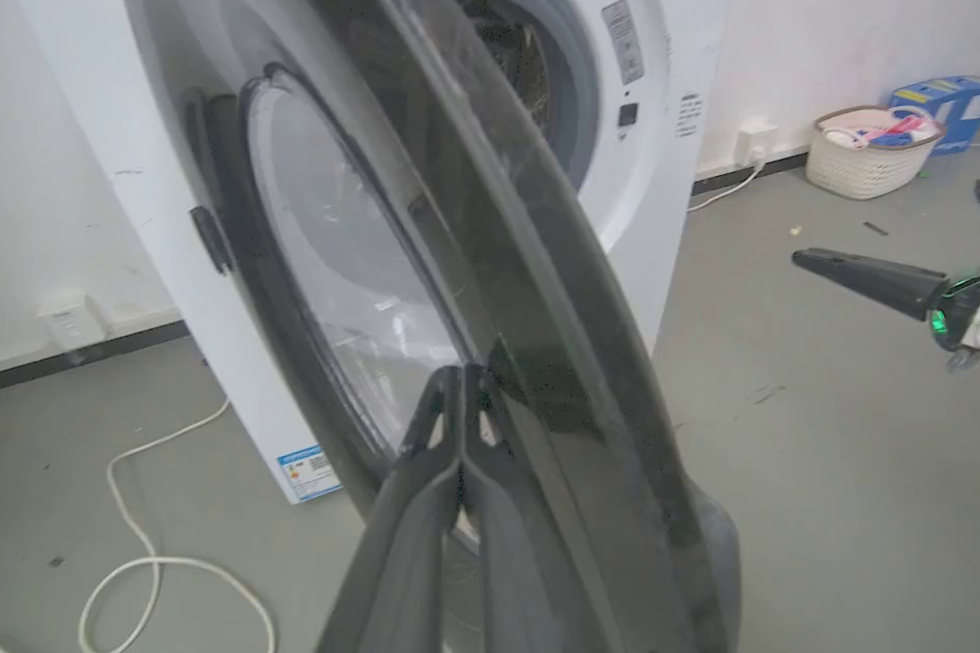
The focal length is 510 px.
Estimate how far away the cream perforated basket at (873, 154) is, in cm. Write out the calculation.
Actual size ≈ 27.7 cm
Endpoints: (813, 139), (921, 166)
Size in the image = √((921 − 813)² + (166 − 139)²) = 111 px
Depth = focal length × actual size / size in the image = 510 × 27.7 / 111 = 127.3 cm
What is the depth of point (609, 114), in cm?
55.3
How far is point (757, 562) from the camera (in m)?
0.663
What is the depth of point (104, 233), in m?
0.942
